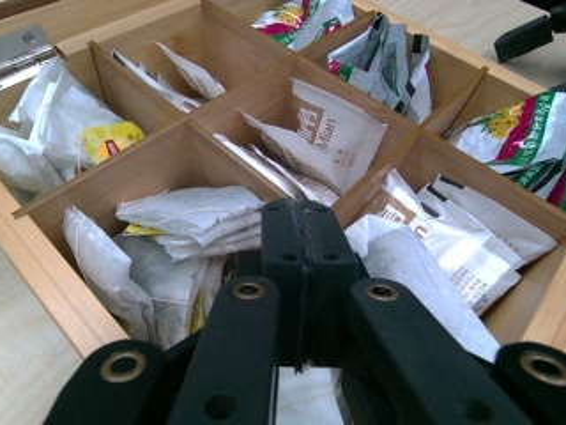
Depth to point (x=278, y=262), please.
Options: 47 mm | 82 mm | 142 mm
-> 82 mm
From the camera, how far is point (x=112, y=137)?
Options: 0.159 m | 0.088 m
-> 0.159 m
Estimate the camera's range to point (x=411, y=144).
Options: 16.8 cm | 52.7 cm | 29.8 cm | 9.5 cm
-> 16.8 cm
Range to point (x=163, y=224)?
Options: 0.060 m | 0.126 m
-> 0.126 m
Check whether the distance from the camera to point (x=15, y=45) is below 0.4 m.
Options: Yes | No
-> Yes
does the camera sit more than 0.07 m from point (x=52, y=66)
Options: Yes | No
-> Yes
